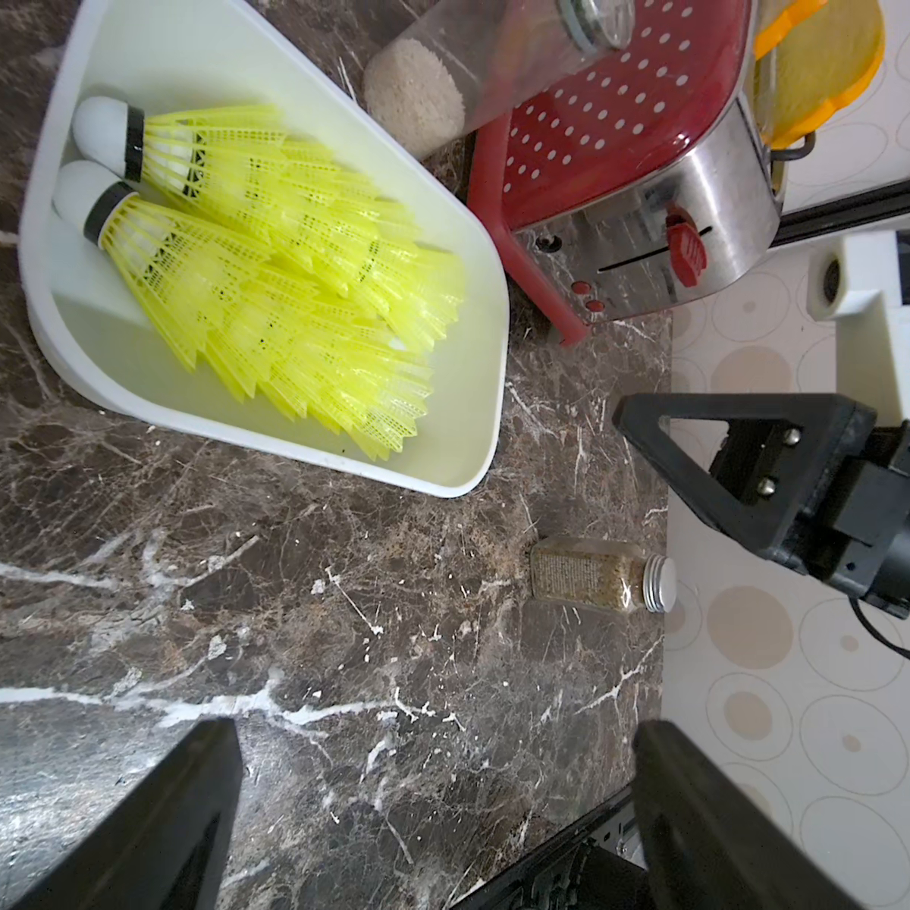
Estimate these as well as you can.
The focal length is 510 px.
### How far off is the white storage box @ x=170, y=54 from the hand's fingertips (centimetres)?
25.3 centimetres

